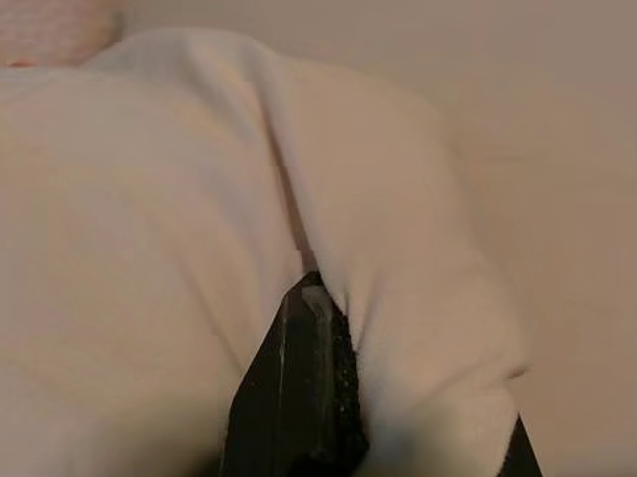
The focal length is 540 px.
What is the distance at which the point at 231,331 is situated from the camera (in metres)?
0.090

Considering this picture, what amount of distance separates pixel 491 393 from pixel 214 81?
0.335ft

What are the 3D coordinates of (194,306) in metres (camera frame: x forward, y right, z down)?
(0.093, -0.022, 0.012)

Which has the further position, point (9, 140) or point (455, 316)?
point (9, 140)

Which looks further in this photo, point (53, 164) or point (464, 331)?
point (53, 164)

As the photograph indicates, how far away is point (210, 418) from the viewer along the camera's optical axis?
7.8cm

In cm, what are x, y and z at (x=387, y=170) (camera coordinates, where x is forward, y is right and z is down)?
(10.9, 1.4, -1.4)

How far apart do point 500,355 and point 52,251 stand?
76 mm

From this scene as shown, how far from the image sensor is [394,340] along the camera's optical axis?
0.071 m

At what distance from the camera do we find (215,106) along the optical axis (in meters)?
0.130

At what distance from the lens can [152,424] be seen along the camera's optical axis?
2.94 inches

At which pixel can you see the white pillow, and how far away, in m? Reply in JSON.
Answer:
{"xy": [119, 243], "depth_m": 0.100}

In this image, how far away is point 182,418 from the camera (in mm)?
76

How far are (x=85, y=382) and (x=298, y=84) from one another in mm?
84

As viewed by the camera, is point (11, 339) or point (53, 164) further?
point (53, 164)

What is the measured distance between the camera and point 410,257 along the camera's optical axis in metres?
0.085

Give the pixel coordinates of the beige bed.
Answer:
(578, 111)

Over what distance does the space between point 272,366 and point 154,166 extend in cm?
6.4

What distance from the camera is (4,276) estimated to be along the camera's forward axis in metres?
0.086
